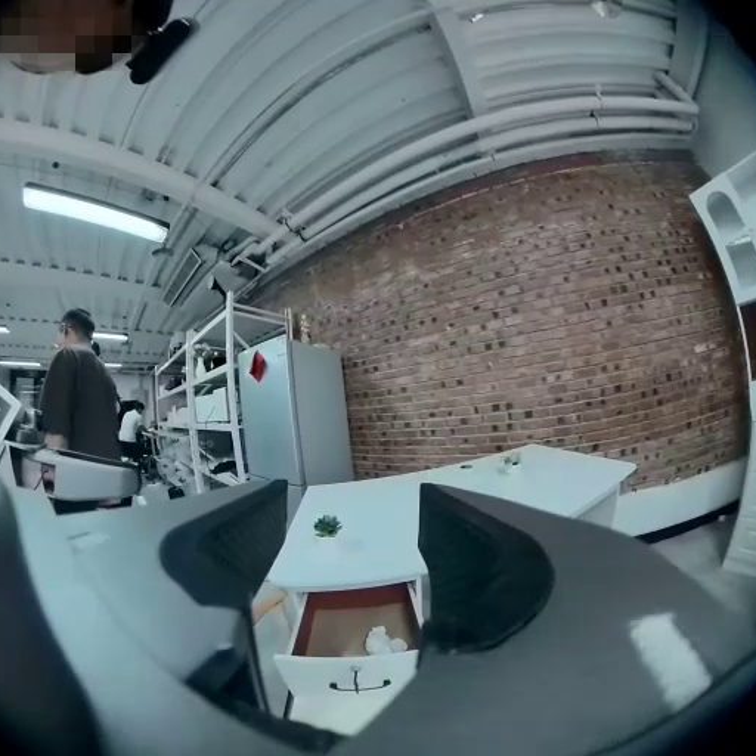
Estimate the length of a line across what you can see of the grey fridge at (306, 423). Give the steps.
True span ≈ 68.2 cm
Edges: (242, 431), (346, 419)
Span in pixels = √((346 - 242)² + (431 - 419)²) = 105 px
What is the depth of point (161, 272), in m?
2.044
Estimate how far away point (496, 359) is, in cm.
106.7
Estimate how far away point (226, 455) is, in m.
2.163
